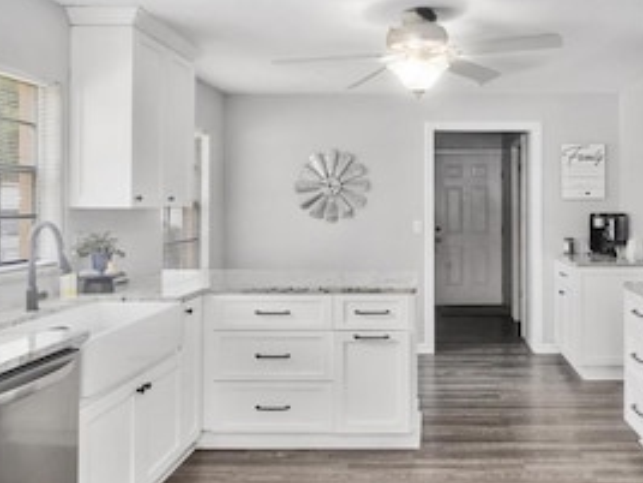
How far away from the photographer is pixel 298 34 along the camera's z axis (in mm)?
4097

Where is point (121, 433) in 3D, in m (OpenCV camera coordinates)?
(-0.78, 0.76, 3.07)

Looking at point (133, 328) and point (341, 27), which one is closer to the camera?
point (133, 328)

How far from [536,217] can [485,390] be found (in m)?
1.86

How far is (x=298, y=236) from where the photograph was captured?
6547mm

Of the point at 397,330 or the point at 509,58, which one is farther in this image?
the point at 509,58

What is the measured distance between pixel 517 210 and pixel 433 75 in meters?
4.53

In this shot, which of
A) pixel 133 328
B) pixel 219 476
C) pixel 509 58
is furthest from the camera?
pixel 509 58

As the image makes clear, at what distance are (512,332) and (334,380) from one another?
380cm

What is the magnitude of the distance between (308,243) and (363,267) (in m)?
0.55

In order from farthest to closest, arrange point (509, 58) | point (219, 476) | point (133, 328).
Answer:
point (509, 58), point (219, 476), point (133, 328)

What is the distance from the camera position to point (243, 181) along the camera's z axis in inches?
260

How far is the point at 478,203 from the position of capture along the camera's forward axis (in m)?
8.62

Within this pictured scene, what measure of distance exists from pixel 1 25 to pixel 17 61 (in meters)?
0.18

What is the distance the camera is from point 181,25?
4.02 metres

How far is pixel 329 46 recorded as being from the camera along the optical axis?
440 cm

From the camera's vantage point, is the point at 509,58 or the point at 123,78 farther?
the point at 509,58

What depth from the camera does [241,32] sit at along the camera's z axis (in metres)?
4.13

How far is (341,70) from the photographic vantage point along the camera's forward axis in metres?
5.17

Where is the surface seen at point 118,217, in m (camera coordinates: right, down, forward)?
(-1.13, -0.15, 4.29)

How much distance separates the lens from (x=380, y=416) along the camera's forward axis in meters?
3.89

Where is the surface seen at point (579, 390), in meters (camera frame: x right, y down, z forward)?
(1.85, 1.06, 4.92)

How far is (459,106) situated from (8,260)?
4.03 m
